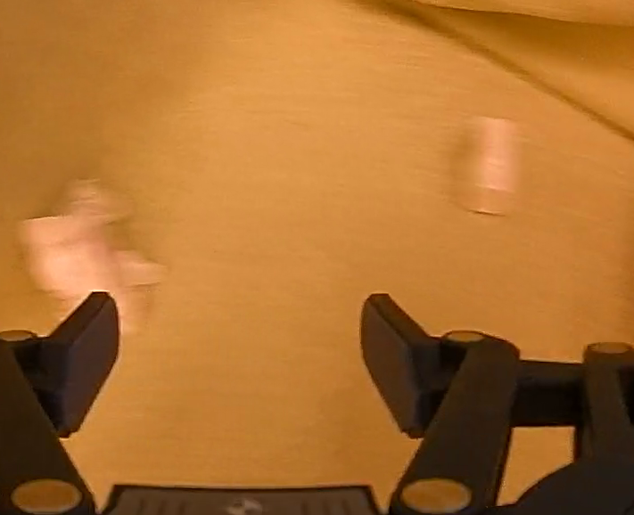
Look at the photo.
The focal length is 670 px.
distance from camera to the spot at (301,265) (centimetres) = 32.5
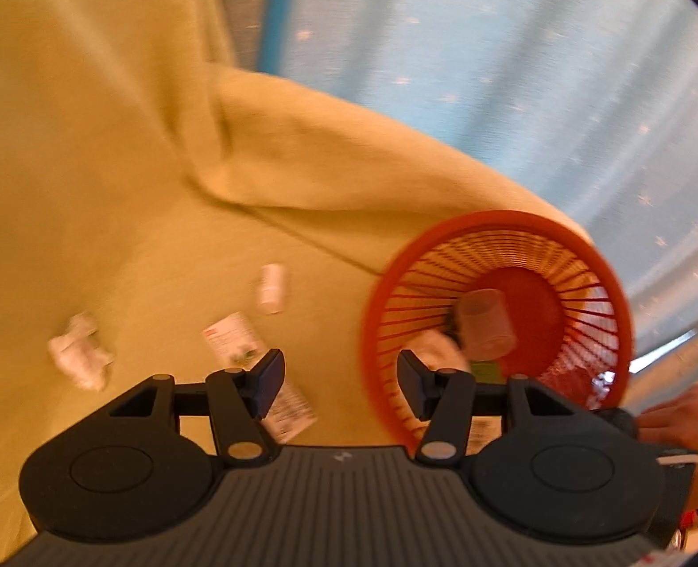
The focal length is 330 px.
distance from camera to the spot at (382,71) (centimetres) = 34.4
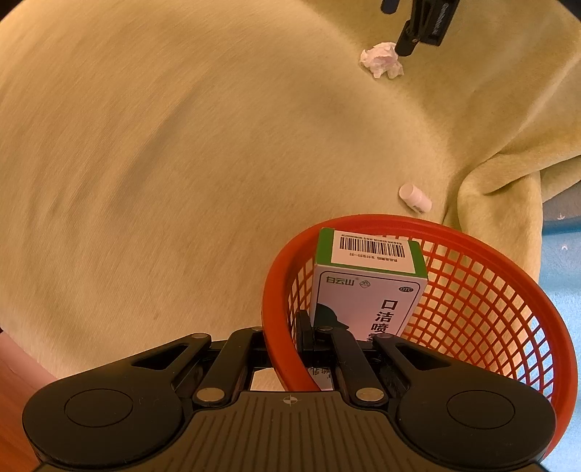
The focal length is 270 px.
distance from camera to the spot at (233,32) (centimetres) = 23.1
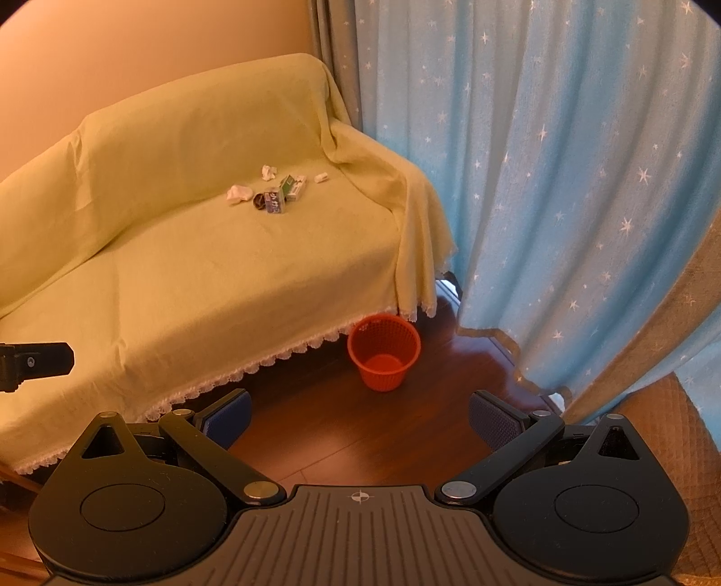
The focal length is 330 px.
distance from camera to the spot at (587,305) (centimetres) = 71.6
